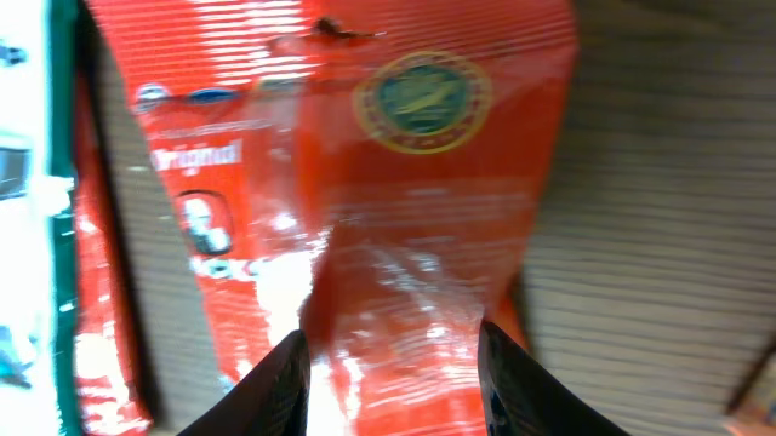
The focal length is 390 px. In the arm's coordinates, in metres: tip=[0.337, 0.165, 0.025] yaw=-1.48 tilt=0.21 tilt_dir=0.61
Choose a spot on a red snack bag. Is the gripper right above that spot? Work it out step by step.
Red snack bag: pixel (114, 413)
Going straight down, the gripper lands at: (396, 296)
Error right in the picture ≈ -0.101 m
Error up in the picture ≈ -0.047 m
Picture right, in the arm's axes = (cos(yaw), sin(yaw)) = (cos(-1.48), sin(-1.48)) = (0.091, -0.996)
Picture up, in the arm's axes = (-sin(yaw), cos(yaw)) = (0.996, 0.091)
Move = error right × picture right + error up × picture up = -0.101 × (0.091, -0.996) + (-0.047) × (0.996, 0.091) = (-0.056, 0.096) m
Goal = tip + move = (0.337, 0.165) + (-0.056, 0.096) = (0.281, 0.261) m
Length of the move = √((-0.056)² + 0.096²) = 0.111 m
Lined up (within 0.02 m)? 0.111 ≥ 0.02, so no
